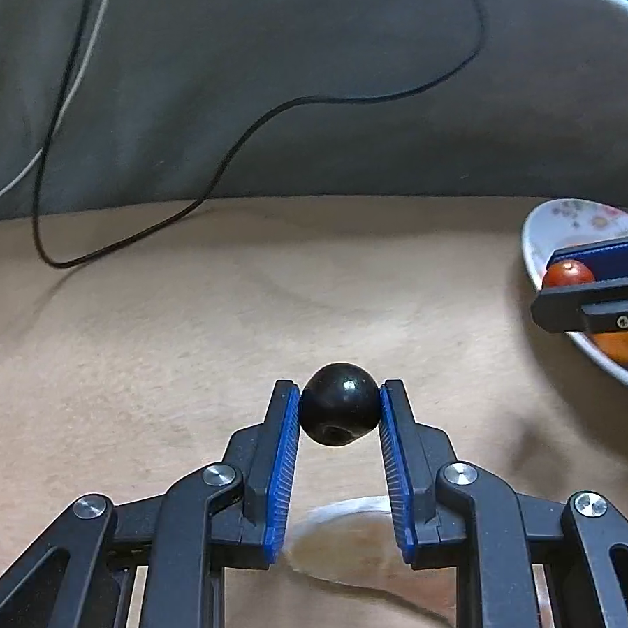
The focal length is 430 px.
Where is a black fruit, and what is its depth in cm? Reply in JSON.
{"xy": [338, 404], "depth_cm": 10.7}
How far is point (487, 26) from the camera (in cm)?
21.7
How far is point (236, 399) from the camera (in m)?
0.171
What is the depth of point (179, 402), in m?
0.165
